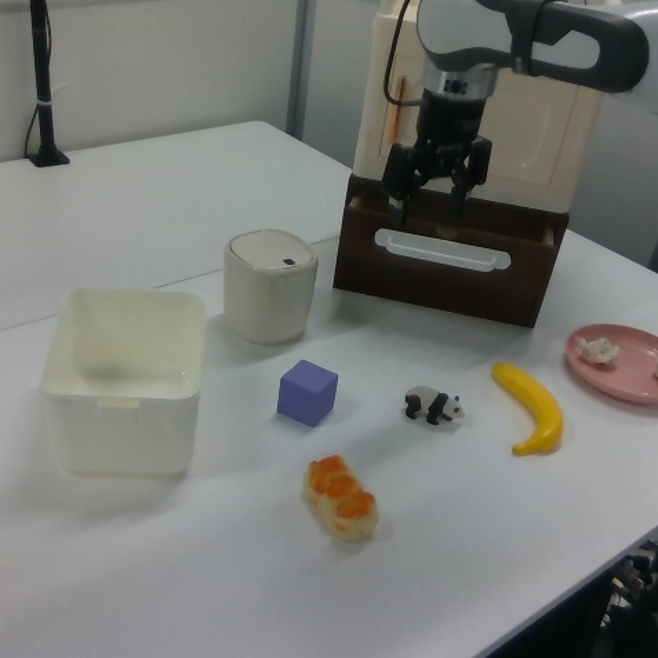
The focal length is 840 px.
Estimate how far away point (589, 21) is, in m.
0.707
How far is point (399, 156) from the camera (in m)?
1.004
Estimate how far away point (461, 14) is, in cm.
79.7
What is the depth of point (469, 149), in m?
1.046
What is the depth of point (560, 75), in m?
0.737
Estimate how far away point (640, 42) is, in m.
0.684
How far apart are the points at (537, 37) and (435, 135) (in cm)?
25.7
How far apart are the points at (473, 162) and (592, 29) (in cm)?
37.4
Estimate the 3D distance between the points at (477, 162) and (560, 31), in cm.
34.7
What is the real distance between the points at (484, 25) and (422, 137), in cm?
23.2
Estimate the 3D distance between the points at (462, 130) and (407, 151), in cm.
6.8
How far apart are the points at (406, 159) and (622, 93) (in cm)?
32.1
